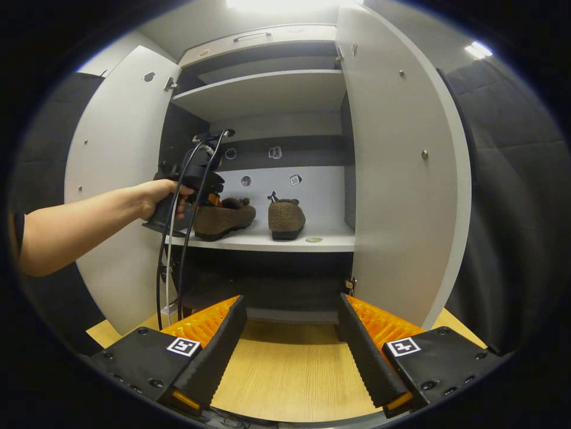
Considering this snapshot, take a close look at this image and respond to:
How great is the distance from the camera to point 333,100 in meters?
0.497

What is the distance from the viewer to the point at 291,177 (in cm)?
64.0

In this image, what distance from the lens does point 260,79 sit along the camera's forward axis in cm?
37.2

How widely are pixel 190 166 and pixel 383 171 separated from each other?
33.7cm

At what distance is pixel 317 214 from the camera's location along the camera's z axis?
0.644 metres

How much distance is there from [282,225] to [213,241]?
16.2 centimetres

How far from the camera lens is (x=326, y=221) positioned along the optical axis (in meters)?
0.630

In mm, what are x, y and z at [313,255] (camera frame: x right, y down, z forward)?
(95, 158, 624)

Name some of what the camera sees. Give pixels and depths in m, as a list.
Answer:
- shelf [269,243]: 0.386 m
- held shoe [223,218]: 0.421 m

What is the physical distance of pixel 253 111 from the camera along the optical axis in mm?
584

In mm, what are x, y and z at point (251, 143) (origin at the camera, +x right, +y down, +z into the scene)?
(-123, -288, 637)

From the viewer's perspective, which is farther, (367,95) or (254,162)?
(254,162)

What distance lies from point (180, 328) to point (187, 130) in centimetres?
64.3

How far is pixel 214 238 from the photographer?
40.4 cm

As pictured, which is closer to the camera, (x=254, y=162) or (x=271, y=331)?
(x=271, y=331)

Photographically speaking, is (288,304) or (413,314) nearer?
(413,314)

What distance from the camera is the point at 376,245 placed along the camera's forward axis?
0.227 m

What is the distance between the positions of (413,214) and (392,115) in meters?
0.120
